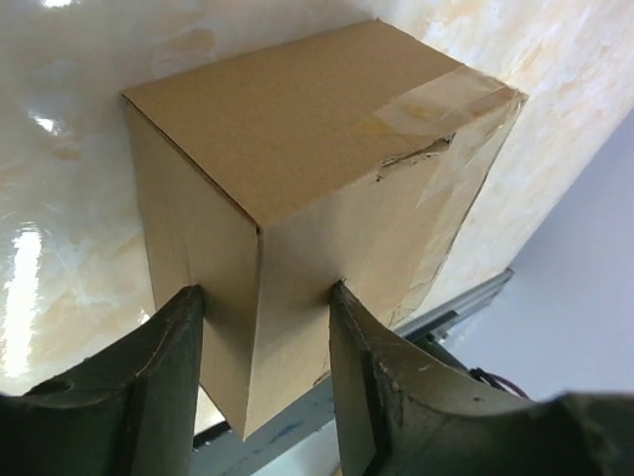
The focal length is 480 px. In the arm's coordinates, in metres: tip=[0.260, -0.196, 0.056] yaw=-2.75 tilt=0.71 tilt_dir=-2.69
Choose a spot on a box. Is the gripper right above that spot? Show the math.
Box: pixel (303, 164)
Going straight down, the gripper lands at: (265, 298)
Gap right in the image ~ 0.005 m
Gap up in the image ~ 0.055 m
Image right, in the arm's axes = (cos(yaw), sin(yaw)) = (cos(-2.75), sin(-2.75)) = (-0.924, -0.382)
Image up, in the arm's axes = (-sin(yaw), cos(yaw)) = (0.382, -0.924)
Move = gap right * image right + gap up * image up = 0.005 * (-0.924, -0.382) + 0.055 * (0.382, -0.924) = (0.016, -0.053) m
Goal = tip + move = (0.260, -0.196) + (0.016, -0.053) = (0.276, -0.249) m
Distance to move = sqrt(0.016**2 + (-0.053)**2) = 0.055 m
Lined up (within 0.02 m)? 0.055 >= 0.02, so no
